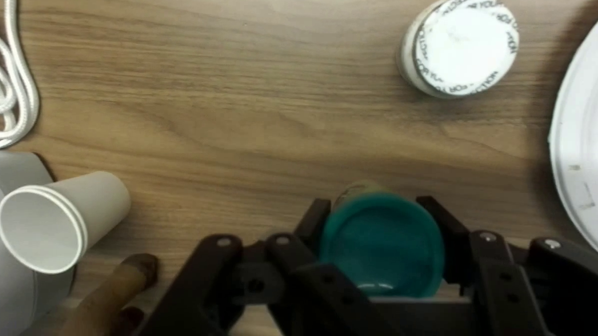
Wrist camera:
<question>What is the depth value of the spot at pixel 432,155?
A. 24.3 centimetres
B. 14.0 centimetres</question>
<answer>A.</answer>
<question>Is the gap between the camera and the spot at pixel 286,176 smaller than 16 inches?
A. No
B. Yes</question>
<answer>B.</answer>
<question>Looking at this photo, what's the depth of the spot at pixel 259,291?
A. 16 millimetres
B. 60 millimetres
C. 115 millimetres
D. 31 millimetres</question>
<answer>C.</answer>
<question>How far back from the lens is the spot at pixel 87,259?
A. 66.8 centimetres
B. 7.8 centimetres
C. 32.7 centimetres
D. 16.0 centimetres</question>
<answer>C.</answer>
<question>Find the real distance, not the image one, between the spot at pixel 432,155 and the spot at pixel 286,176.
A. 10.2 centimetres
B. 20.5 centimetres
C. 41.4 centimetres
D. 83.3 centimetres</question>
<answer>A.</answer>
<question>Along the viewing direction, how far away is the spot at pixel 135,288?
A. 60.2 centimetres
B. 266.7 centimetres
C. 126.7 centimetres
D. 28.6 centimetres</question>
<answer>D.</answer>
